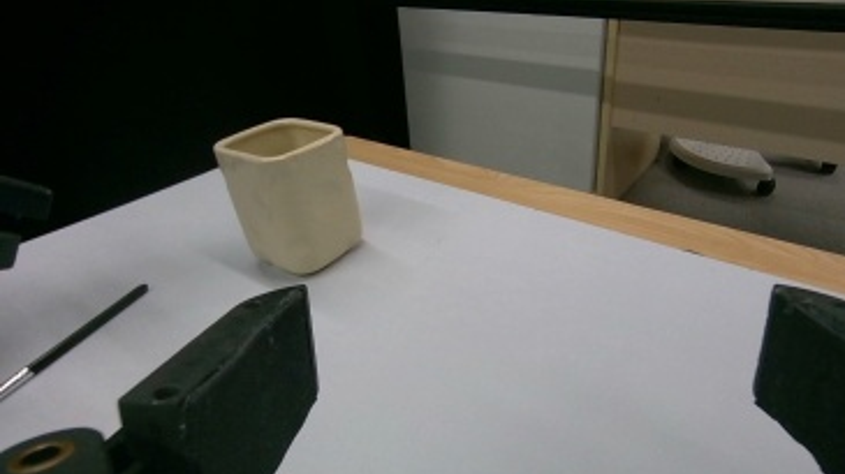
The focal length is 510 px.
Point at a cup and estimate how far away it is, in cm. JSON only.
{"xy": [288, 195], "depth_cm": 37.5}
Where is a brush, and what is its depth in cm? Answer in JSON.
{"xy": [77, 336], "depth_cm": 37.0}
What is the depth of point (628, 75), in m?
1.401
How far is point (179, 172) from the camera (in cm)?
105.1
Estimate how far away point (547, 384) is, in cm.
31.5
